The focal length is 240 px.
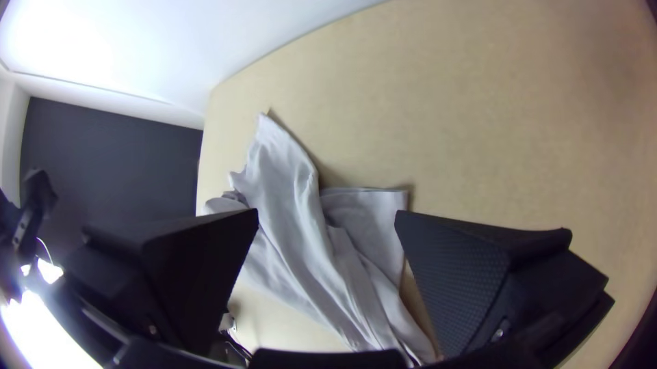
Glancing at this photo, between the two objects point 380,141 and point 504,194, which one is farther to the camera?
point 380,141

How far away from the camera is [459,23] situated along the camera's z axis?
210 mm

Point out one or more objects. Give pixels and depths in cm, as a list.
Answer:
- shirt (291, 198): 34.9 cm

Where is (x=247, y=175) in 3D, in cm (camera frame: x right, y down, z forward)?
(-15.3, 3.8, 43.2)

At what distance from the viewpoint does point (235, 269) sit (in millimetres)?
81

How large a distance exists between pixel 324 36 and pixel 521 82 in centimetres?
30.8

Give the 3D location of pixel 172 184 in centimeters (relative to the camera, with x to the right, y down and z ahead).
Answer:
(-112.0, 20.9, 143.3)

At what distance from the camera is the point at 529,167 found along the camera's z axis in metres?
0.155

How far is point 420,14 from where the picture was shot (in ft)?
0.808

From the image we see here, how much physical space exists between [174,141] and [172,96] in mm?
793

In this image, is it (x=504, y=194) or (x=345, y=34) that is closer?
(x=504, y=194)

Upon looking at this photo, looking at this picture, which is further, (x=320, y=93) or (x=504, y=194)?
(x=320, y=93)

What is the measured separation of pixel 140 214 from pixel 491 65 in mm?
1868

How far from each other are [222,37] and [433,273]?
548 mm

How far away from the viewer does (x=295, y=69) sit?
403mm

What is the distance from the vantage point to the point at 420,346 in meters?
0.180

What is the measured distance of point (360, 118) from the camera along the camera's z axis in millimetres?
296

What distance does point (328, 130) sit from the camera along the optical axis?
33.0 centimetres
